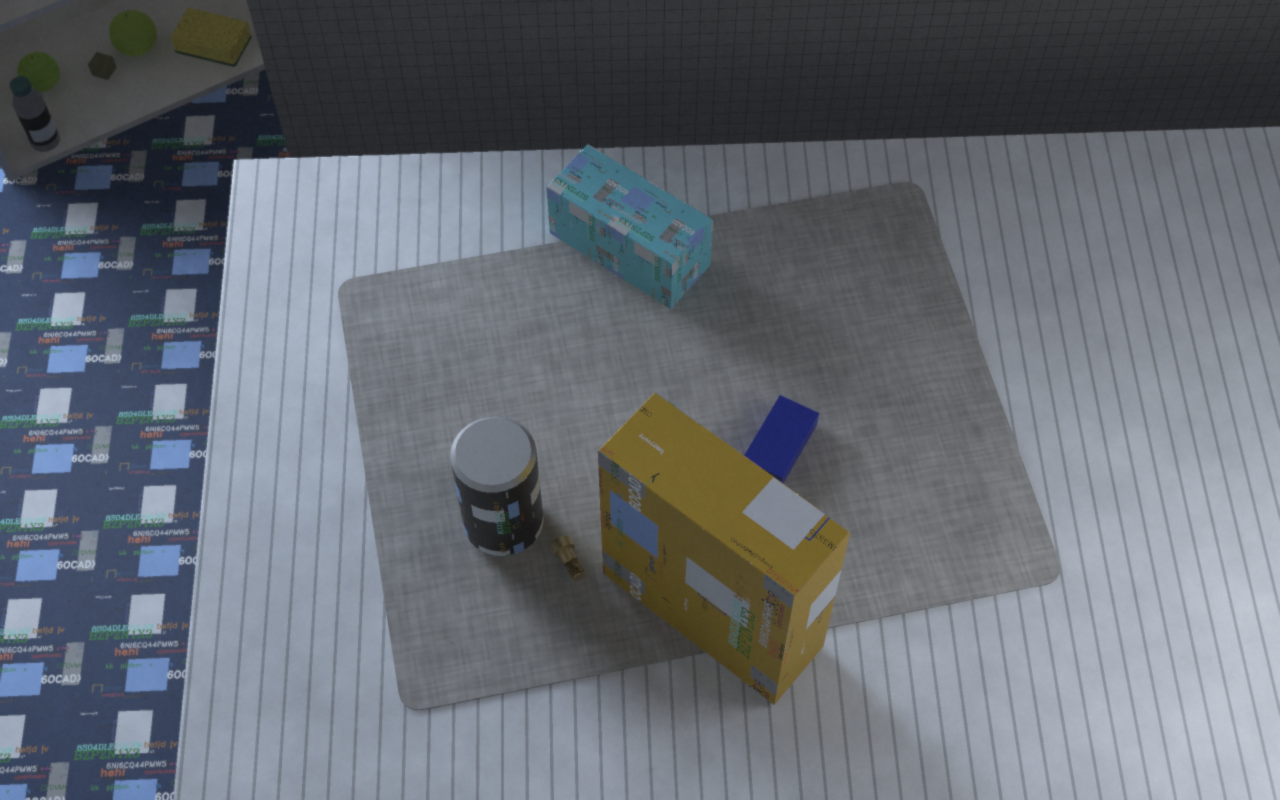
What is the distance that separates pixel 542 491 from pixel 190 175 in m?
1.506

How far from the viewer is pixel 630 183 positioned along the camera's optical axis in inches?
60.83

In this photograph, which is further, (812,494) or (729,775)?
(812,494)

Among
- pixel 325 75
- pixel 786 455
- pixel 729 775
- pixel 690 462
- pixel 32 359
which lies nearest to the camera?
pixel 690 462

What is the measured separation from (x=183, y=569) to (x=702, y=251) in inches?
46.22

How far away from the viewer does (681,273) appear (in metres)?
1.535

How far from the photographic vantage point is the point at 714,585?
1.284 meters

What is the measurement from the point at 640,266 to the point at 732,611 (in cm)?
37.2

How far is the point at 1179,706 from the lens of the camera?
1.379 m

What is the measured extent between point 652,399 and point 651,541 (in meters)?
0.110

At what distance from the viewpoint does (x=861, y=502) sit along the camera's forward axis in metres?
1.467

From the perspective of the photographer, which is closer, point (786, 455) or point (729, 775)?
point (729, 775)

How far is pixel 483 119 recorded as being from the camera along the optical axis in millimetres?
1967

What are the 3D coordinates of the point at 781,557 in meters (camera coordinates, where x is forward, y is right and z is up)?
(1.213, 0.097, -0.108)

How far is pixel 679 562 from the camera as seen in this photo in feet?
4.264

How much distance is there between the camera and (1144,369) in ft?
5.034

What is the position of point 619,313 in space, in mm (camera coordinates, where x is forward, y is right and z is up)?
(1562, -18, 76)
